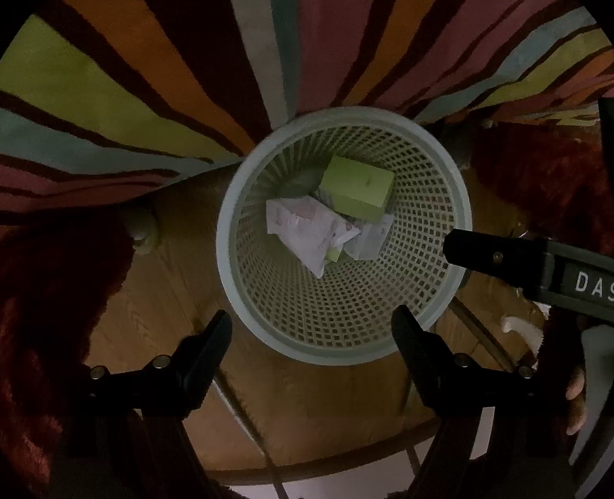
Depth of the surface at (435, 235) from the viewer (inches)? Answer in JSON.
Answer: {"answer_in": 10.4}
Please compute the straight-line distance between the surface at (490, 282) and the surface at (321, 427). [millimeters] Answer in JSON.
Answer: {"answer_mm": 627}
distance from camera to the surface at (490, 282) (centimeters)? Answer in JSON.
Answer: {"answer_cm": 51.7}
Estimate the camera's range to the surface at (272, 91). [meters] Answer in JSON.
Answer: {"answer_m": 0.106}
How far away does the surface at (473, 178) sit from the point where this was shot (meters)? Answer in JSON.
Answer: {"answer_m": 0.422}
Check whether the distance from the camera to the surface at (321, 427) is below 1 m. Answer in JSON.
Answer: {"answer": true}
